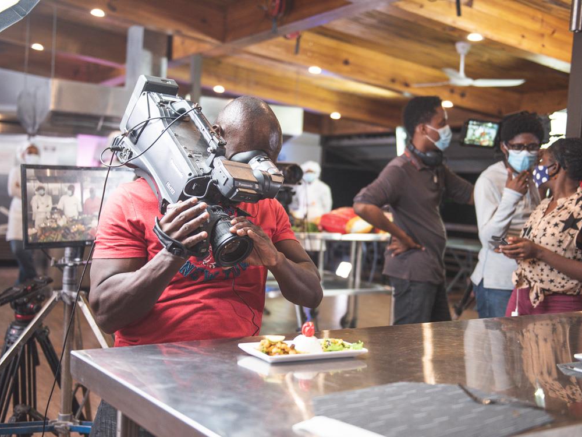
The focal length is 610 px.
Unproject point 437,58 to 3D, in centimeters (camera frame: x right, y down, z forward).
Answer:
(153, -167, 641)

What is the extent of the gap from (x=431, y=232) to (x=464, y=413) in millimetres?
2050

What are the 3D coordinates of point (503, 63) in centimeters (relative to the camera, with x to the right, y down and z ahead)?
(217, -158, 626)

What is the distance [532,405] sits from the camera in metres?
0.96

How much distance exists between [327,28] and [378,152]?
5.63m

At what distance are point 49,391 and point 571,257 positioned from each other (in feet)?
8.67

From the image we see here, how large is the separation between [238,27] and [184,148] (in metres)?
4.04

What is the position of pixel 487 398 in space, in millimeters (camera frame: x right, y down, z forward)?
(316, 289, 986)

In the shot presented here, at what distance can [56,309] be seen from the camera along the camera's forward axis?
19.1 ft

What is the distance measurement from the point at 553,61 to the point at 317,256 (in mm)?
2549

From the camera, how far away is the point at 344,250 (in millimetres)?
10392

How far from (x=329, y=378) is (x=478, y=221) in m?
1.94

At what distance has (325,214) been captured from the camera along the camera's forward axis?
5.10 metres

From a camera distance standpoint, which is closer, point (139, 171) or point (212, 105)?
point (139, 171)

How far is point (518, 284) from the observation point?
2.32 metres

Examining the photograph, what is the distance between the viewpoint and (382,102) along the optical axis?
9.32m

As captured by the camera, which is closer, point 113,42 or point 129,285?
point 129,285

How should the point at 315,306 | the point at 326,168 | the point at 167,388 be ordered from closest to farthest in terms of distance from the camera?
the point at 167,388 < the point at 315,306 < the point at 326,168

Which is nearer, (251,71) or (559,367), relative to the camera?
(559,367)

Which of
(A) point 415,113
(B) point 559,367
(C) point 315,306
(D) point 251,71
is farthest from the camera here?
(D) point 251,71

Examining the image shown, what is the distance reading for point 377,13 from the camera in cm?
497

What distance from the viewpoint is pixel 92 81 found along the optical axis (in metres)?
9.00

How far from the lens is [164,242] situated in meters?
1.24
